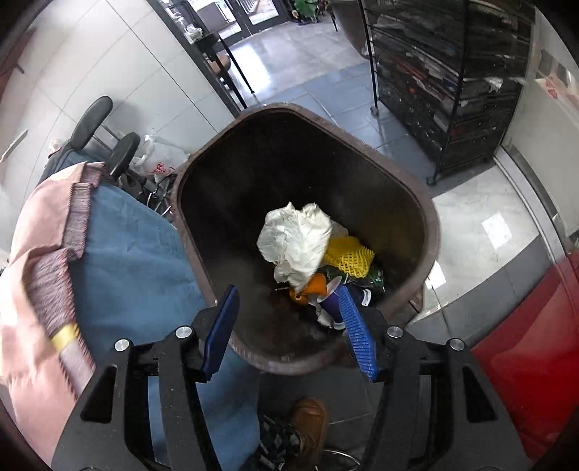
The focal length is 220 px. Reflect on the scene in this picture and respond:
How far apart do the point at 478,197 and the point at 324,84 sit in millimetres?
1052

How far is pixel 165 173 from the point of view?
1.055 metres

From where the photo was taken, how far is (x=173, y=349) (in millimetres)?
62

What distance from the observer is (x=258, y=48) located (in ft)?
7.229

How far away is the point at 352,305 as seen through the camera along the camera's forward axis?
0.096 meters

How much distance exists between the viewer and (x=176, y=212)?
0.250 metres

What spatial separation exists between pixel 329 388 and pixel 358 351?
0.648 m

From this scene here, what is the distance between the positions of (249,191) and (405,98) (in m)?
0.687

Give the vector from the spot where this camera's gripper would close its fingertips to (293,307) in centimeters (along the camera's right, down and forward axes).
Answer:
(0.3, 9.9, 26.9)

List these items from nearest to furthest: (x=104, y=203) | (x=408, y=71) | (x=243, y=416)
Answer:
(x=243, y=416), (x=104, y=203), (x=408, y=71)

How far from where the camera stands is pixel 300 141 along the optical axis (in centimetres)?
30.4

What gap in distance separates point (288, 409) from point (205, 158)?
0.740 m

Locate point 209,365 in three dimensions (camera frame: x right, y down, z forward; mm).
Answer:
(-28, 44, 63)

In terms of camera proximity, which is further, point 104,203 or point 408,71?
point 408,71

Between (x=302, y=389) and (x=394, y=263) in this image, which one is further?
(x=302, y=389)

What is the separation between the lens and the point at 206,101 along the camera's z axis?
97.6cm

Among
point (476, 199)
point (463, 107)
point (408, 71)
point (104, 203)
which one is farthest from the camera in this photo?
point (476, 199)

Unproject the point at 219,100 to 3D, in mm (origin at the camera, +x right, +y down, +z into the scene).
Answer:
(-389, -721, 1001)

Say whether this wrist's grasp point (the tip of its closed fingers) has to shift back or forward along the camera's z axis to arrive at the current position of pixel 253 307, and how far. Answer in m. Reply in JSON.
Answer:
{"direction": "forward", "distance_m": 0.140}

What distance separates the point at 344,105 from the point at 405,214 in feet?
3.350

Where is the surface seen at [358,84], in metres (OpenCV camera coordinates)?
(0.384, -0.850, 1.016)

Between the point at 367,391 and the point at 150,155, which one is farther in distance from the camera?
the point at 150,155

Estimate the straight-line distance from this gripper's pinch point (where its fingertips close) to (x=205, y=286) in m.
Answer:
0.107

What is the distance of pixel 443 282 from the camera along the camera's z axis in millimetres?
561

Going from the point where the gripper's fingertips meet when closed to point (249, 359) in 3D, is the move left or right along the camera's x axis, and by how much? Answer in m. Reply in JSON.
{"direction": "left", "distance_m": 0.034}

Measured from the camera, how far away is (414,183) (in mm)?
165

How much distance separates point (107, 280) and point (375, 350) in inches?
10.88
